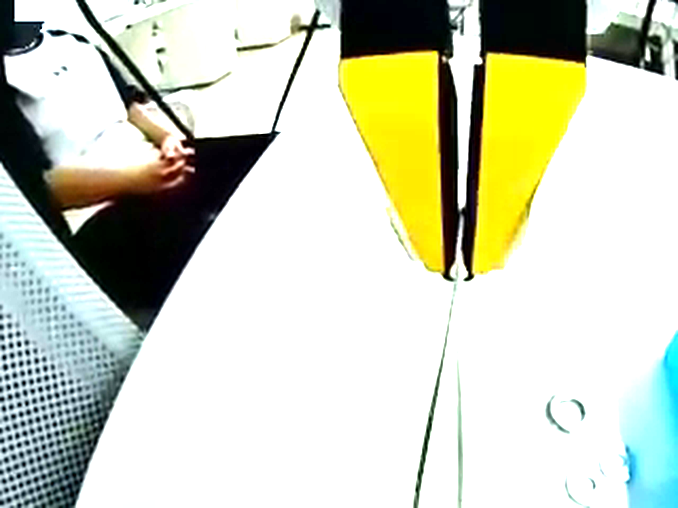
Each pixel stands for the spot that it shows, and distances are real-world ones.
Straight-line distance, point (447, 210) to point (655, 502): 13.1 centimetres.
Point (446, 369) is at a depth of 16.9 centimetres.
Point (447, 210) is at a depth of 8.9 centimetres.
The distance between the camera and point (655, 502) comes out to 11.0 centimetres.
